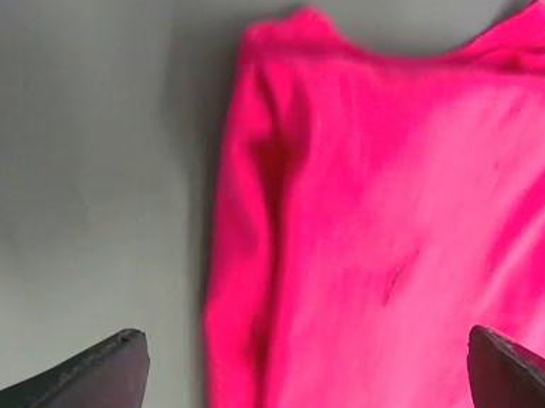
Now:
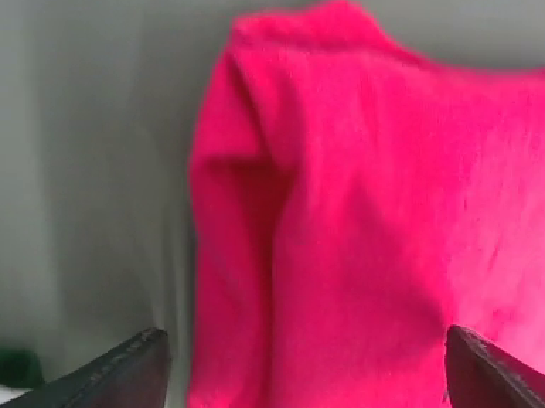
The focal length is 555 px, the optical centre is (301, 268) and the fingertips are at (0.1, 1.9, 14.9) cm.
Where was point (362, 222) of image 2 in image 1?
[340, 179]
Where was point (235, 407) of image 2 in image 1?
[244, 311]
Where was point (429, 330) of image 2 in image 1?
[375, 251]
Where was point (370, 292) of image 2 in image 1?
[339, 225]
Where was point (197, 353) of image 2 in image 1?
[216, 272]
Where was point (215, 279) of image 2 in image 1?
[232, 217]
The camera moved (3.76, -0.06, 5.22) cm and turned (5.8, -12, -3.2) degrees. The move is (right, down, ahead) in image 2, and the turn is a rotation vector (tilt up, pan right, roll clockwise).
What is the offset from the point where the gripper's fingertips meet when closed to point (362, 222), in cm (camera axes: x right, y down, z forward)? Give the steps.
In image 1: (340, 179)
Lens distortion: small
Corrected for the turn = (340, 179) rotated by (-5.8, 12, 3.2) degrees = (463, 239)
Disparity in x = 463 − 362 = 101 px
Pixels from centre = 463 − 301 = 162 px
Depth = (focal length × move right − pixels from centre × move ahead) ÷ disparity = (555 × 3.76 − 162 × 5.22) ÷ 101 = (2086.8 − 845.64) ÷ 101 = 1241.16 ÷ 101 = 12.3 cm
Right of the camera = (x − centre x) × depth ÷ focal length = (362 − 301) × 12.3 ÷ 555 = 1.4 cm
Down from the camera = (y − centre y) × depth ÷ focal length = (222 − 268) × 12.3 ÷ 555 = -1.0 cm
From the fingertips = (right, down, depth) − fingertips = (1.4, -1.0, 12.3) − (0.1, 1.9, 14.9) = (1.3, -2.9, -2.6) cm
Would closing now pinch that exact spot? no
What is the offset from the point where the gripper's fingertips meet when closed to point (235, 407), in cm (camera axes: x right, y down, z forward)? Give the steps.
In image 1: (244, 311)
Lens distortion: small
Corrected for the turn = (244, 311) rotated by (-5.8, 12, 3.2) degrees = (357, 368)
Disparity in x = 357 − 235 = 122 px
Pixels from centre = 357 − 301 = 56 px
Depth = (focal length × move right − pixels from centre × move ahead) ÷ disparity = (555 × 3.76 − 56 × 5.22) ÷ 122 = (2086.8 − 292.32) ÷ 122 = 1794.48 ÷ 122 = 14.7 cm
Right of the camera = (x − centre x) × depth ÷ focal length = (235 − 301) × 14.7 ÷ 555 = -1.7 cm
Down from the camera = (y − centre y) × depth ÷ focal length = (407 − 268) × 14.7 ÷ 555 = 3.7 cm
From the fingertips = (right, down, depth) − fingertips = (-1.7, 3.7, 14.7) − (0.1, 1.9, 14.9) = (-1.8, 1.8, -0.2) cm
Would closing now pinch that exact spot? maybe
